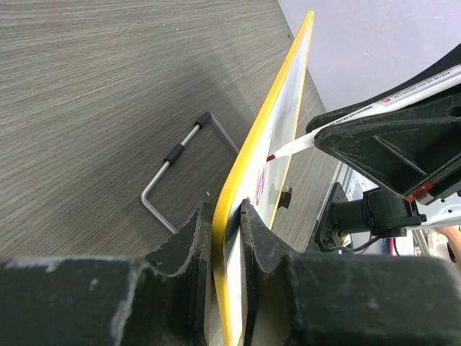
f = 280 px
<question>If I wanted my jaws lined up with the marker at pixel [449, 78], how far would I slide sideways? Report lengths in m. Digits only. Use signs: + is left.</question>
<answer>-0.132</answer>
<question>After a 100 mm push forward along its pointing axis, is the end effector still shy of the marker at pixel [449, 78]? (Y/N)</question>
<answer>N.</answer>
